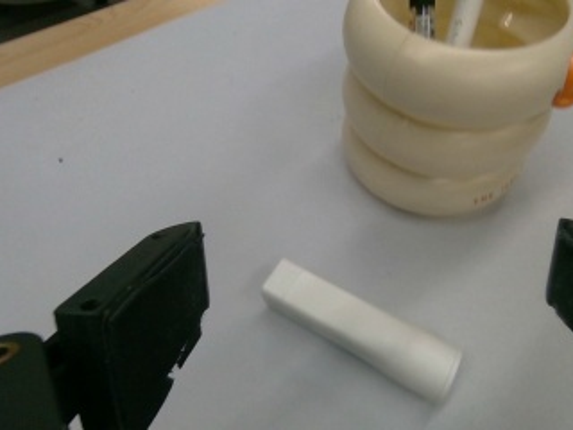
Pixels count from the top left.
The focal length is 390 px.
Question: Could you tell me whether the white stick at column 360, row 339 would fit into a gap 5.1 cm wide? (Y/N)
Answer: Y

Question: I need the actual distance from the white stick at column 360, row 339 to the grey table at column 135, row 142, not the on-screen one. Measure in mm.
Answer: roughly 190 mm

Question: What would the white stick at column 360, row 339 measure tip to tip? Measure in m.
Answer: roughly 0.088 m

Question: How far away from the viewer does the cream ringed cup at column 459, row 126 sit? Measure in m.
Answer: roughly 0.155 m

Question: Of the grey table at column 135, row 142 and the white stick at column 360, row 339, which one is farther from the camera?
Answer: the grey table

